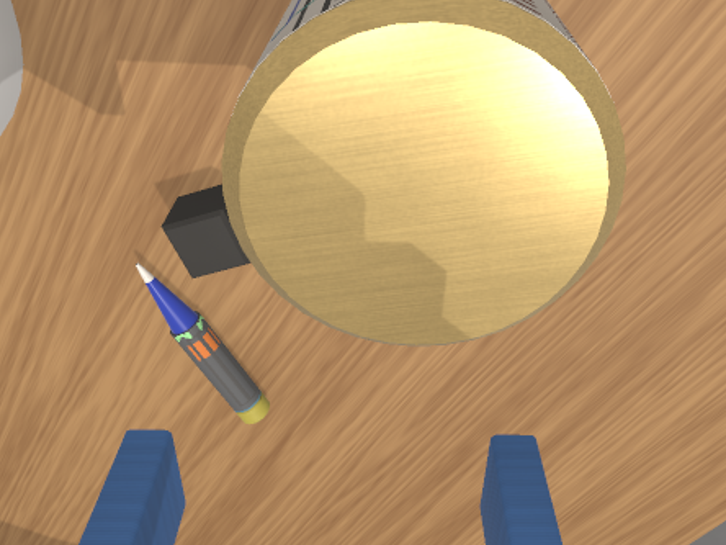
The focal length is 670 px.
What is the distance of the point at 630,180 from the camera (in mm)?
236

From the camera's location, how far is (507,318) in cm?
13.5

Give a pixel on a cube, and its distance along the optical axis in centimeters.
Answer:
(203,233), 23.1 centimeters

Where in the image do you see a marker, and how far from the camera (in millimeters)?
(208, 352), 278 millimeters

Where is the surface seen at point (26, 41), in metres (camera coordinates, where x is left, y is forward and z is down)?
(0.108, 0.219, -0.075)

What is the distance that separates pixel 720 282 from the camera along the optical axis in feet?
0.853

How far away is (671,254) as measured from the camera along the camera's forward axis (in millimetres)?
254

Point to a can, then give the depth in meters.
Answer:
[422, 138], 0.113 meters

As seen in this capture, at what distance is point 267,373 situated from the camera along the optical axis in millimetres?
301

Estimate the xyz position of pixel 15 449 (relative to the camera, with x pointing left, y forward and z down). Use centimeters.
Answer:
(17.0, 33.9, 8.6)

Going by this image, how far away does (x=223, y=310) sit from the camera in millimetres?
281

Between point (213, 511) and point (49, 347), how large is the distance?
0.126 metres

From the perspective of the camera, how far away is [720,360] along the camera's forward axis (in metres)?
0.284

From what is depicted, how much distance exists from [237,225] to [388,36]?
0.046 metres

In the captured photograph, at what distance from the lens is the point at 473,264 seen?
127mm
